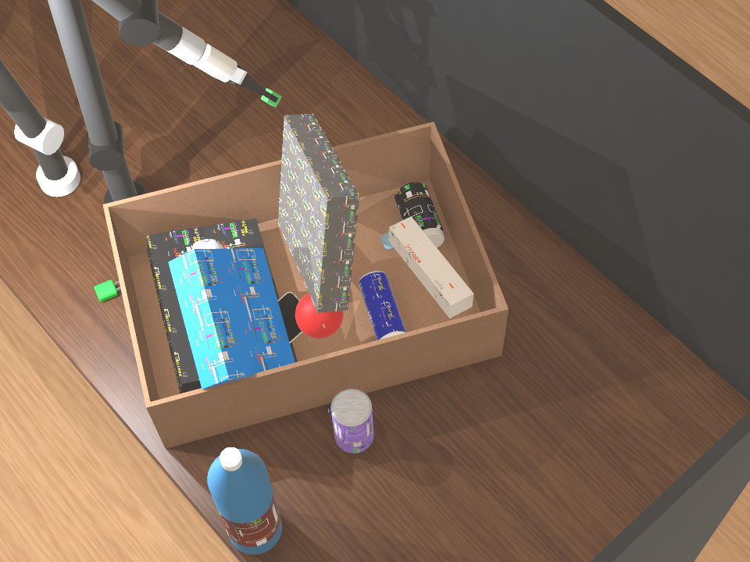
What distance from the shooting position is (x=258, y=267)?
200.5 cm

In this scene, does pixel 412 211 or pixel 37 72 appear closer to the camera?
pixel 412 211

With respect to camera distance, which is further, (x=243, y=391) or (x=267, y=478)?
(x=243, y=391)

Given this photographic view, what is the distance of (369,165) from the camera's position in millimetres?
2195

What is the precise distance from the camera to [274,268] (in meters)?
2.203

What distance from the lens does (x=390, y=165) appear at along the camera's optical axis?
221.5cm

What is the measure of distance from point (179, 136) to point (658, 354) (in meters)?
1.004

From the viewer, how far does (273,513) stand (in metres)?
1.859

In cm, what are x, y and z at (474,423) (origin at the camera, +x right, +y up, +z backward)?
(16.9, -24.2, -204.3)

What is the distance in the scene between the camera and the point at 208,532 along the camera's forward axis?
2.870m

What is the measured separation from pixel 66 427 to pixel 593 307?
148.3cm

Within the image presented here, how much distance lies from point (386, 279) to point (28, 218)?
0.698 metres

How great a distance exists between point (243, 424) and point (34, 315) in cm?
44.9

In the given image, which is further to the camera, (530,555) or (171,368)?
(171,368)

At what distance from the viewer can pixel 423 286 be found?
7.141 ft

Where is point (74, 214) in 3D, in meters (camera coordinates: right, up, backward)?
(-0.568, 0.126, -2.277)

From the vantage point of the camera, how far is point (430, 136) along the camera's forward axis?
217.6cm
